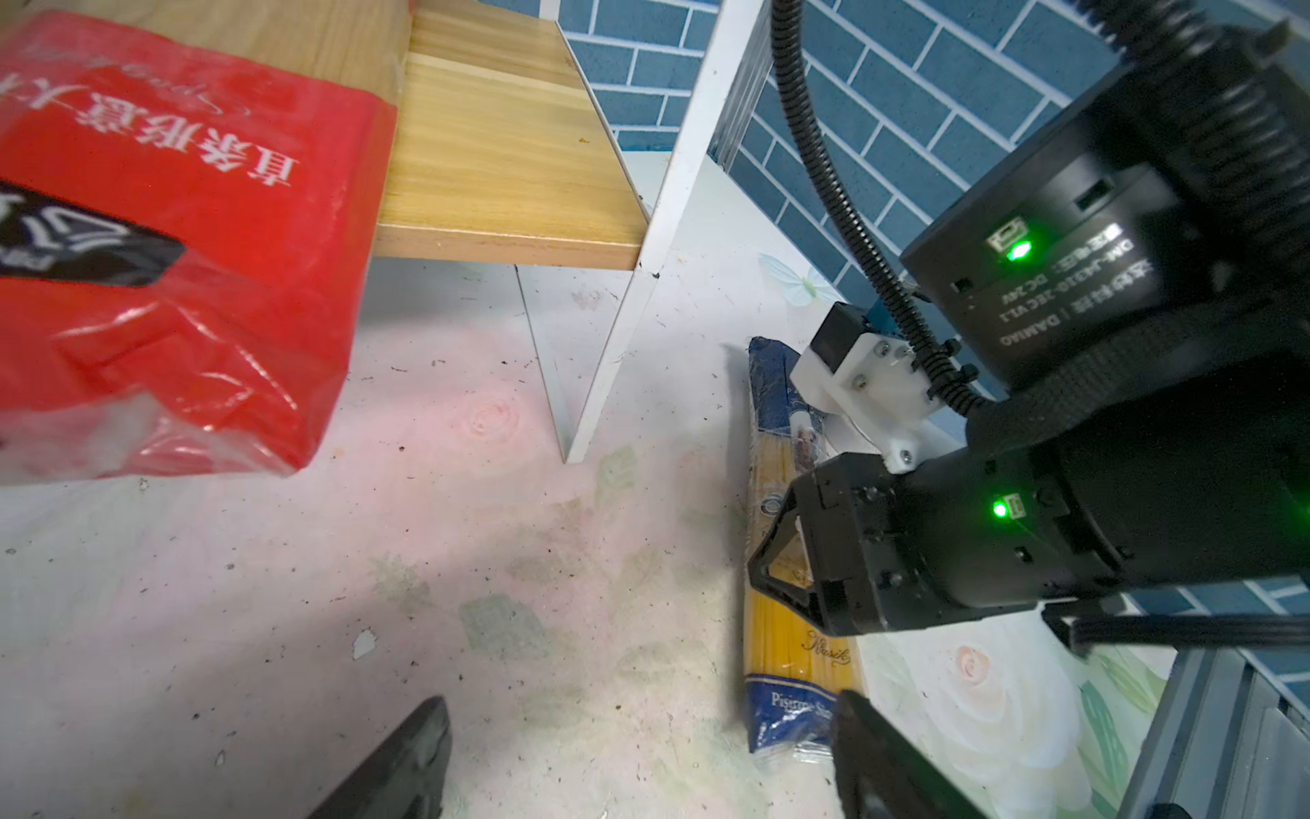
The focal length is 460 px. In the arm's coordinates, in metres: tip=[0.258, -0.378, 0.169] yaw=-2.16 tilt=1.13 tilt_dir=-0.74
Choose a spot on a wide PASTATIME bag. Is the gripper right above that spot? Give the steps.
Wide PASTATIME bag: at (198, 126)
Spot straight below the gripper: (534, 756)
Offset right in the image ≈ -0.115 m
Offset up in the image ≈ 0.100 m
Image right, in the arm's axes = (cos(yaw), sin(yaw)) = (cos(-2.16), sin(-2.16)) = (-0.556, -0.831)
Image up, in the arm's axes = (-sin(yaw), cos(yaw)) = (0.831, -0.556)
Move = offset right × image right + offset up × image up = -0.115 × (-0.556, -0.831) + 0.100 × (0.831, -0.556) = (0.147, 0.040) m
New position = tip + move = (0.258, -0.378) + (0.147, 0.040) = (0.405, -0.338) m
Distance to move = √(0.147² + 0.040²) = 0.152 m
Lined up (within 0.02 m)? 0.152 ≥ 0.02, so no
